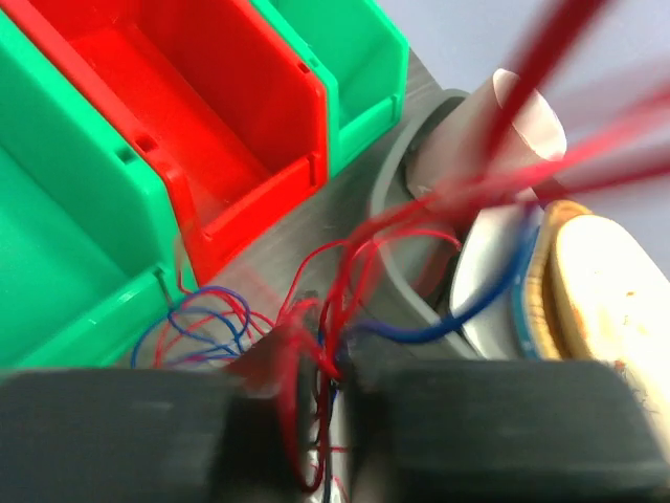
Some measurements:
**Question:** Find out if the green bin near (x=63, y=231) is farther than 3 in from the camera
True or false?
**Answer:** true

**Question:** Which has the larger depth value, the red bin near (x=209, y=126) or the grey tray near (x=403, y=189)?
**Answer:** the grey tray

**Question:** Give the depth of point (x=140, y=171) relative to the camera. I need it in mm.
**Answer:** The depth is 158 mm.

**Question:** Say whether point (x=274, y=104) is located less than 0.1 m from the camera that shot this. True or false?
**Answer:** false

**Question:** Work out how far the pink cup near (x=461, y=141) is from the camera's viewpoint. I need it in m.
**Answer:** Depth: 0.31 m.

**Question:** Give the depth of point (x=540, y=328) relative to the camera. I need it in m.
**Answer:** That's 0.27 m.

